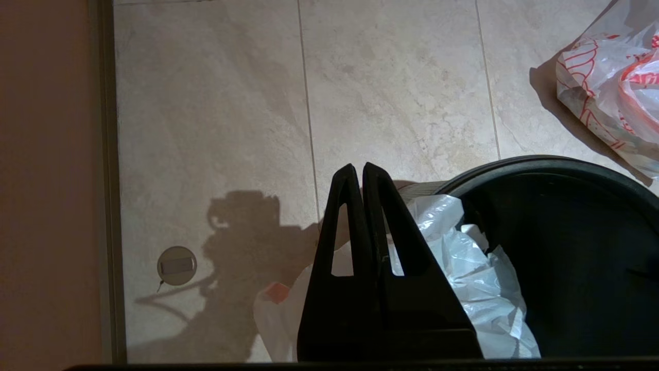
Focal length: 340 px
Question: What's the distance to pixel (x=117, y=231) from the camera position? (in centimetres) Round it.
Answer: approximately 51cm

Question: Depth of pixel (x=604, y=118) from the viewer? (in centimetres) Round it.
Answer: approximately 49cm

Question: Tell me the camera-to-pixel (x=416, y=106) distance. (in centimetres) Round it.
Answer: approximately 56cm

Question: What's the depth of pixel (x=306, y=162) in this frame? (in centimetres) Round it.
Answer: approximately 54cm

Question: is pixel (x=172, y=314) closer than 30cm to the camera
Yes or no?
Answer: no

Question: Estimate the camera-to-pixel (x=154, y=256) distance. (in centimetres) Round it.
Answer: approximately 52cm

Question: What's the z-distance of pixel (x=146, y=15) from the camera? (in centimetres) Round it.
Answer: approximately 56cm

